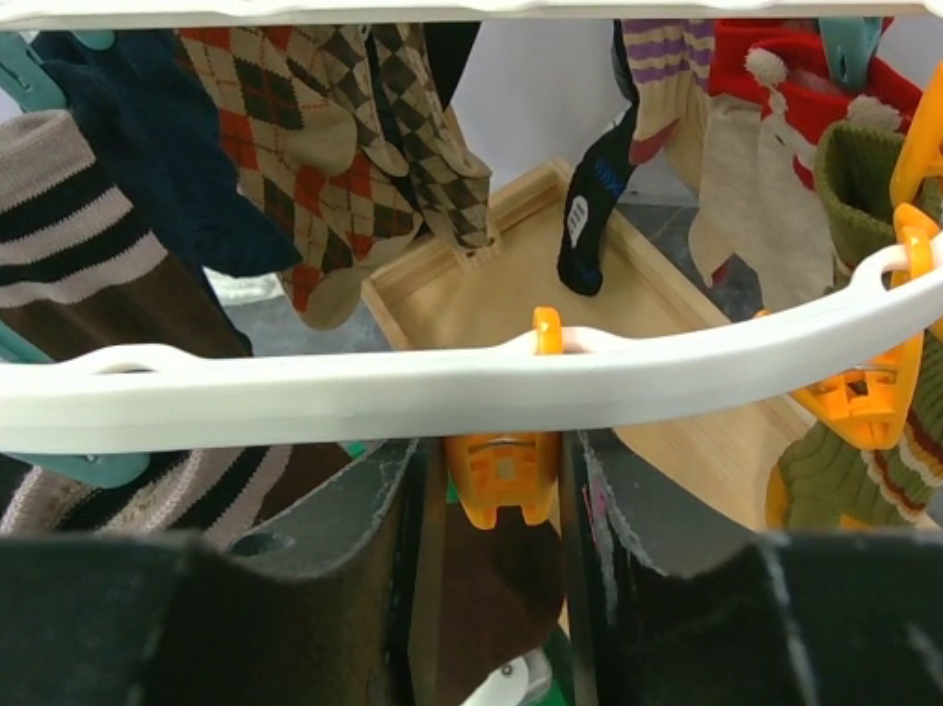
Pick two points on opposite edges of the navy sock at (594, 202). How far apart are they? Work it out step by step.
Physical size ≈ 15.6 cm
Endpoints: (570, 289), (617, 121)
Size in pixels = sqrt((617 - 570)^2 + (289 - 121)^2) = 174 px
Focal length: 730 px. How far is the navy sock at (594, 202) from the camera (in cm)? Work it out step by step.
Depth = focal length * physical size / size in pixels = 730 * 15.6 / 174 = 65.4 cm
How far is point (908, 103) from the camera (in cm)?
26.7
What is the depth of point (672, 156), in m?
0.546
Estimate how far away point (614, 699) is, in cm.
7.2
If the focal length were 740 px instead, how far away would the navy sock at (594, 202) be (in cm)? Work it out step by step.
Depth = focal length * physical size / size in pixels = 740 * 15.6 / 174 = 66.3 cm
